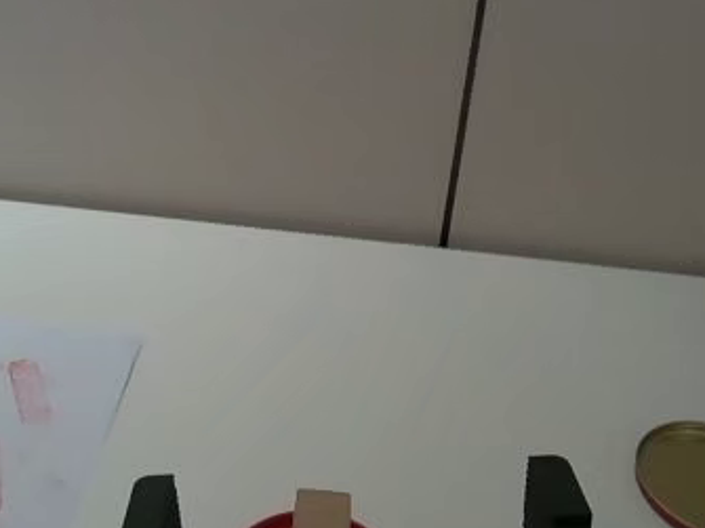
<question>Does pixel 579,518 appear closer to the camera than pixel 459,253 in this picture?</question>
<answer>Yep</answer>
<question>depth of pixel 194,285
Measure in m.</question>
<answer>Pixel 194,285 is at a depth of 0.47 m.</answer>
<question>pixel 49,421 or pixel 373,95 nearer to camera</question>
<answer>Between pixel 49,421 and pixel 373,95, the lens is nearest to pixel 49,421.</answer>
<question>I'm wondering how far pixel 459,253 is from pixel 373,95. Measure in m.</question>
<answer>As the crow flies, pixel 373,95 to pixel 459,253 is 0.11 m.</answer>
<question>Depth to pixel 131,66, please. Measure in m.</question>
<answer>Pixel 131,66 appears at a camera distance of 0.48 m.</answer>
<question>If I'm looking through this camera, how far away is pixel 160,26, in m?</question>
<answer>The distance from the camera to pixel 160,26 is 0.47 m.</answer>
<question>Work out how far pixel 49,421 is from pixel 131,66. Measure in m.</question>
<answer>As the crow flies, pixel 49,421 to pixel 131,66 is 0.21 m.</answer>
